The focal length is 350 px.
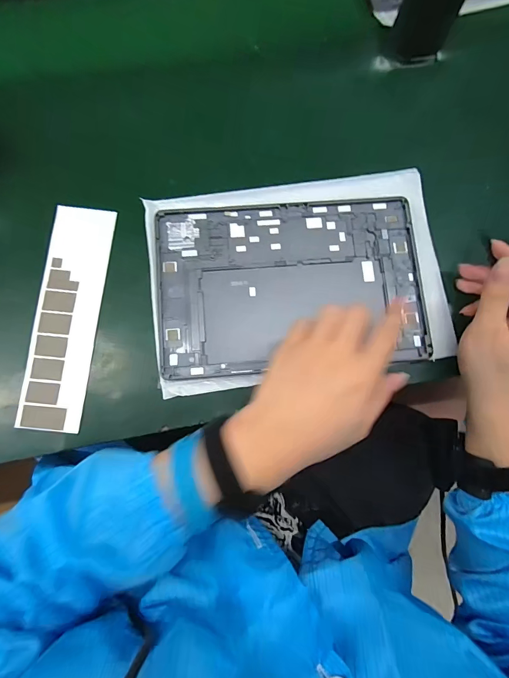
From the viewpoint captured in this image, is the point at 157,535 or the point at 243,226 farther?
the point at 243,226

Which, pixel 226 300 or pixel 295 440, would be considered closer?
pixel 295 440

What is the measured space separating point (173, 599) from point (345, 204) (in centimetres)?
37.7

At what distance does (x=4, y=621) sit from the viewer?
20.4 centimetres

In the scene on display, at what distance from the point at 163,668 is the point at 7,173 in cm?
43.4

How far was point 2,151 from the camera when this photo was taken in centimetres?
35.2

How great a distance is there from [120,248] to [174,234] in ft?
0.18

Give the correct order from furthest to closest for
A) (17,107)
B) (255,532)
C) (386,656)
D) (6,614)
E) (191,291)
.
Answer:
(17,107), (191,291), (255,532), (6,614), (386,656)

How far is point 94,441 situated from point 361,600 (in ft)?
0.80

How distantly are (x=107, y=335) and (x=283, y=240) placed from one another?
0.641 ft

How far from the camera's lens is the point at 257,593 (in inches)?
9.03

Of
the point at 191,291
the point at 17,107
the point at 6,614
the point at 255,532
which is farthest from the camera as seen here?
the point at 17,107

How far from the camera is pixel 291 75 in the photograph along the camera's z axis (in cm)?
37.8

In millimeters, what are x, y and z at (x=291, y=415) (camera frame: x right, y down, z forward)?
(26, 53, 242)

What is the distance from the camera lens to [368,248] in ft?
1.14

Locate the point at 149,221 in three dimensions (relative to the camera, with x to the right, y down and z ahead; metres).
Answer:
(-0.103, -0.116, 0.341)

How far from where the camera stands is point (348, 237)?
1.150ft

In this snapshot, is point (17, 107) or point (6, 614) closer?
point (6, 614)

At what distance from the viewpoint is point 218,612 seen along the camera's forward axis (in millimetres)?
236

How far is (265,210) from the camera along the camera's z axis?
35.1 cm

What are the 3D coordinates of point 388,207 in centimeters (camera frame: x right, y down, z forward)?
(13.8, -13.6, 35.7)

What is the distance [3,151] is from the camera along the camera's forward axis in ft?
1.16

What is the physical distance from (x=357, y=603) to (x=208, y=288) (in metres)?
0.27
